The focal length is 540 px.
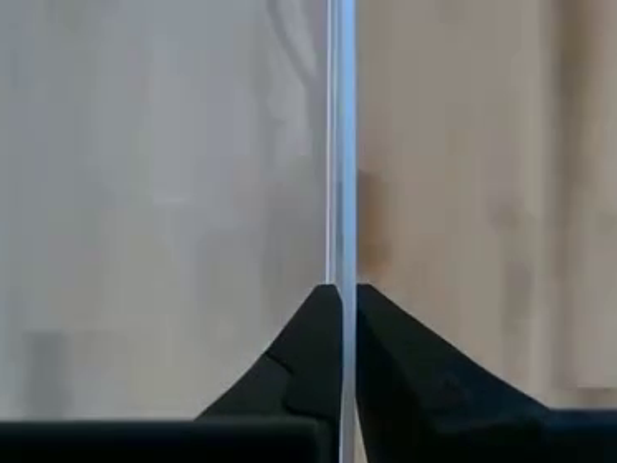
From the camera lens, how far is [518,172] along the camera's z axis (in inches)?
7.17

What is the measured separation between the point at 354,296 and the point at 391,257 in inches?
3.31

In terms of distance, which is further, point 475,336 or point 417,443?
point 475,336

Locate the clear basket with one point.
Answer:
(339, 166)

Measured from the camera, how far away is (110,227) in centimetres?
17.8

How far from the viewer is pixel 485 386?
0.07 metres

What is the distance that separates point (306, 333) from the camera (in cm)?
8.2

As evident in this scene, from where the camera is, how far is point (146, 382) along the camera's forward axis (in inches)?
7.12

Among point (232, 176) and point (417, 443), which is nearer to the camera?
point (417, 443)

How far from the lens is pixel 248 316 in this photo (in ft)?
0.59

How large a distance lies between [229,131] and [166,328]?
0.227 ft

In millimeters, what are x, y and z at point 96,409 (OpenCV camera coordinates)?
(-72, 60, 181)

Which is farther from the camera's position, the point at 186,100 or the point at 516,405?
the point at 186,100

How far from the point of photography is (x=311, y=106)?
0.584 feet

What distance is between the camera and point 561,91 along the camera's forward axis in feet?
0.59

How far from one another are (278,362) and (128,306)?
0.12 metres

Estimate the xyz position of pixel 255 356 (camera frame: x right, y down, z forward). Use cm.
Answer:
(-1.8, 4.2, 18.2)

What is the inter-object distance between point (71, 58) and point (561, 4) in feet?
0.54
